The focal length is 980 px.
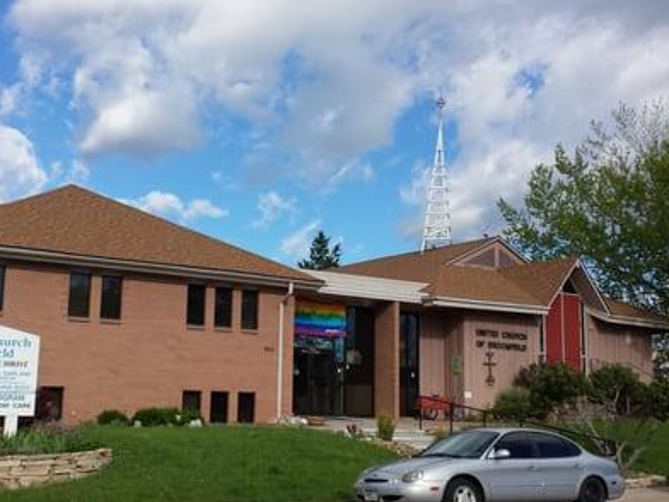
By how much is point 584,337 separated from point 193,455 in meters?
22.0

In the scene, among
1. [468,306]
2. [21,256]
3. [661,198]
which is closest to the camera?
[21,256]

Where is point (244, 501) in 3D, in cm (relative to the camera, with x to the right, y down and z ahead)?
(-148, 413, 1614)

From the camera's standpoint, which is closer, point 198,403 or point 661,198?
point 198,403

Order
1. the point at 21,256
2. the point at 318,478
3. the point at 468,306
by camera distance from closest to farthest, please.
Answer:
the point at 318,478 < the point at 21,256 < the point at 468,306

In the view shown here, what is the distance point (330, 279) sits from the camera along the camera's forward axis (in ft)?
101

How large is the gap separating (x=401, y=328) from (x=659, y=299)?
1743 centimetres

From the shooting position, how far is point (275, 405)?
1103 inches

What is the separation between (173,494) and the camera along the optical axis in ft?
51.3

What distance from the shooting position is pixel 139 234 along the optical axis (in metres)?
27.2

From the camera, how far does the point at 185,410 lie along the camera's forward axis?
2492 cm

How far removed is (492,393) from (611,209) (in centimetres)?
1623

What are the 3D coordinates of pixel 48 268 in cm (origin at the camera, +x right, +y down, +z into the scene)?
(-730, 46, 2454)

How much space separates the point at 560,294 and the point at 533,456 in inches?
809

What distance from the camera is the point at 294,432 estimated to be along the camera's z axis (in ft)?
70.6

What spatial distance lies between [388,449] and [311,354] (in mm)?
9600

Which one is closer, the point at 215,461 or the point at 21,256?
the point at 215,461

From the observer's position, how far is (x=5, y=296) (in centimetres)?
2389

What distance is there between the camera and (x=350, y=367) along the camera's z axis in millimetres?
32061

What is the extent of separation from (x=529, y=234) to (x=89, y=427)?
36.3m

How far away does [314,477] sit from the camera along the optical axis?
17.8 metres

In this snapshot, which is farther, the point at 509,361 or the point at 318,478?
the point at 509,361

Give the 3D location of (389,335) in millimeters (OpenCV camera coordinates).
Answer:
(1737, 2662, 31015)
